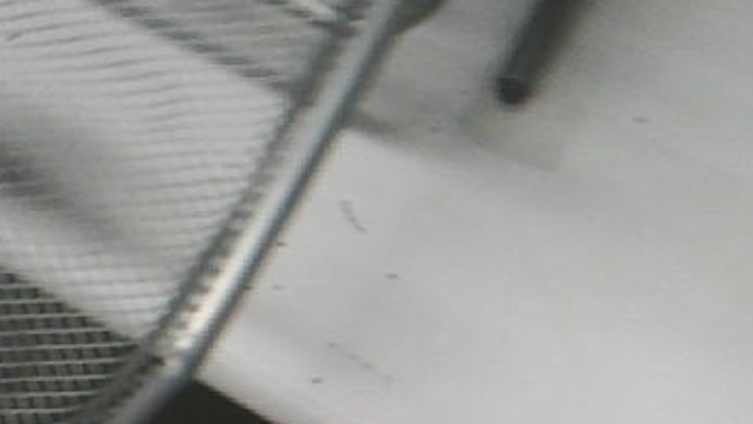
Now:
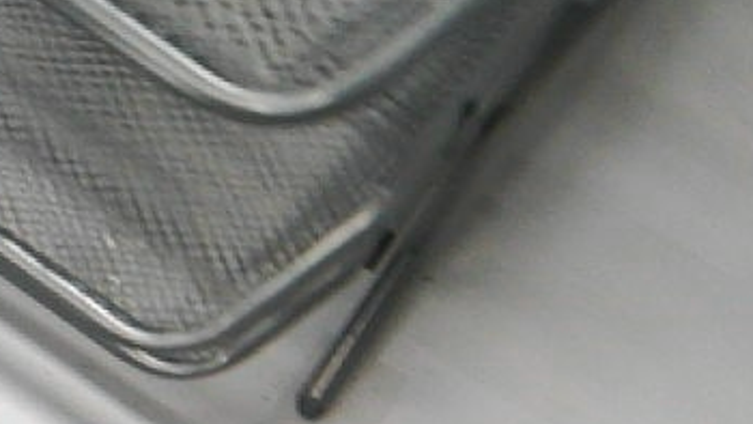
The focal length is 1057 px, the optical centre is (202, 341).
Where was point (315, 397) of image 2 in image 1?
[516, 80]
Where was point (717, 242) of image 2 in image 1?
out of view
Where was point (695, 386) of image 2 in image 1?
out of view
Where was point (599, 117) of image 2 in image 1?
out of view
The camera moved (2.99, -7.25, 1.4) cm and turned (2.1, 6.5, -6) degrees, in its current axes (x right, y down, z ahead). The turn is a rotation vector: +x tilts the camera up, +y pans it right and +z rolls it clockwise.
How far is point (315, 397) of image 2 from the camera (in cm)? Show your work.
In image 1: (516, 80)
Lens distortion: small
Without the rotation = (516, 80) rotated by (-2.1, -6.5, 6) degrees = (410, 154)
Shift in y = 154 − 397 = -243 px
Pixels from centre = 154 − 341 = -187 px
Depth = (focal length × move down − pixels from centre × move ahead) ÷ shift = (1057 × (-7.25) − (-187) × 1.4) ÷ (-243) = (-7663.25 − (-261.8)) ÷ (-243) = -7401.45 ÷ (-243) = 30.5 cm
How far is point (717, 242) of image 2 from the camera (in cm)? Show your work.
In image 1: out of view, so can't triangulate
Estimated depth ≈ 33.6 cm
